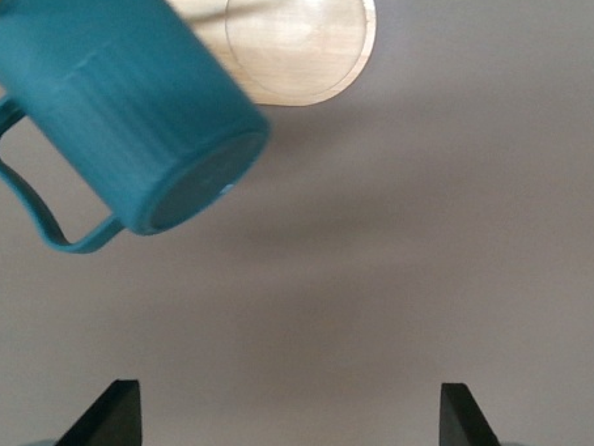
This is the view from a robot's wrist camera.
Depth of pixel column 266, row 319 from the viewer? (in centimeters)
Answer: Depth: 53.1 cm.
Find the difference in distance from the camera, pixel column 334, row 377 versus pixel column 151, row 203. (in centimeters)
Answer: Close to 35.9 cm.
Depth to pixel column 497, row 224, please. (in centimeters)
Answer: The depth is 48.9 cm.
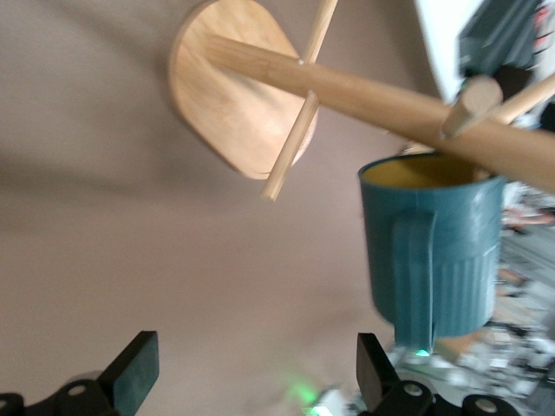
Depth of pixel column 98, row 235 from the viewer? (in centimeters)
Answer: Depth: 31.1 cm.
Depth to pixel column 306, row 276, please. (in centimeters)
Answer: The depth is 66.8 cm.
